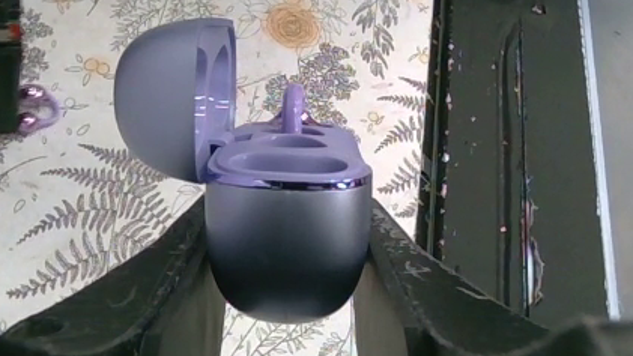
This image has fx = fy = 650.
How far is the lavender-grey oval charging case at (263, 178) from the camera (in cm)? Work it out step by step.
True size ≈ 5.3 cm
Edge pixels: (166, 25), (344, 303)
Apparent size = √((344 − 166)² + (303 − 25)²) = 330 px
Depth = focal length × true size / apparent size = 650 × 5.3 / 330 = 10.4 cm
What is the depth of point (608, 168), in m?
0.48
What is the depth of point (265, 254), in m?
0.10
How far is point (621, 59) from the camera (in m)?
0.55
